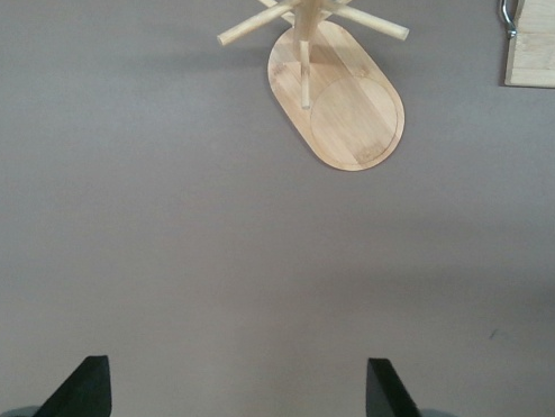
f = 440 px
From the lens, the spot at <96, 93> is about 0.611 m away.
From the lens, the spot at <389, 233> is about 0.633 m away.
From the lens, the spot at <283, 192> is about 0.627 m away.
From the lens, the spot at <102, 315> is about 0.652 m away.
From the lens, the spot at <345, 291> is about 0.645 m away.
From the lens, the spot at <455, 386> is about 0.661 m away.
